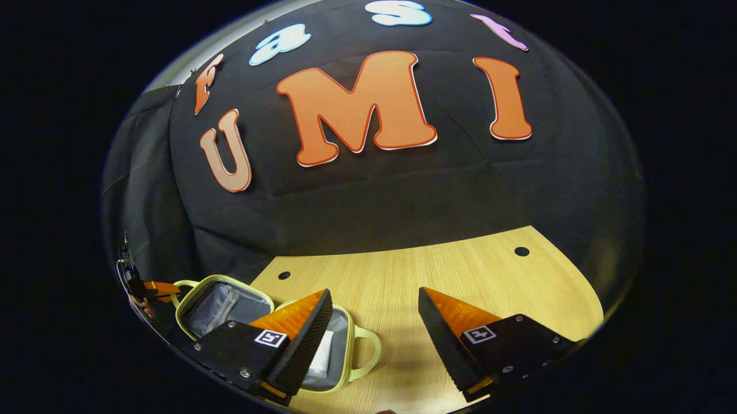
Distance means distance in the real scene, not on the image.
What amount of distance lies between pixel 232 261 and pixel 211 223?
0.718 feet

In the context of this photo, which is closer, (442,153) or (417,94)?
(417,94)

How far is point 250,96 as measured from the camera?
13.32 inches

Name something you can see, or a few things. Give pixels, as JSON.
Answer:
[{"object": "white skin care tube", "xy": [319, 353]}, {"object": "suitcase", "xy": [230, 299]}]

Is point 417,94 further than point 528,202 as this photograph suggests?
No

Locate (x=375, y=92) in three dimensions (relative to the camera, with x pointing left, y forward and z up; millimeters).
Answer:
(-10, 327, 302)

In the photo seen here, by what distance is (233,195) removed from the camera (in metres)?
0.514

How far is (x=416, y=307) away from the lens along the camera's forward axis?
37.8 centimetres

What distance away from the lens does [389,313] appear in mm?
381

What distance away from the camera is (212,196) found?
524 mm

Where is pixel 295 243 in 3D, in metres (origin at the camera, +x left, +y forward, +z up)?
(0.268, 0.617, -0.123)

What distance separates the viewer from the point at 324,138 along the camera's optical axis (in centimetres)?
39.9

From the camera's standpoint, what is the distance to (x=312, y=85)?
0.325 metres

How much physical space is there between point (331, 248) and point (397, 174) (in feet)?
1.184

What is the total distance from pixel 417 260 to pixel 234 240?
73.4 centimetres

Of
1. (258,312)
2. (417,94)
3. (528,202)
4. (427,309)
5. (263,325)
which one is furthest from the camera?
(528,202)

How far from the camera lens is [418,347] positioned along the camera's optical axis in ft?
0.893

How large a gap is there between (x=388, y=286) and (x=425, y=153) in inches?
15.65
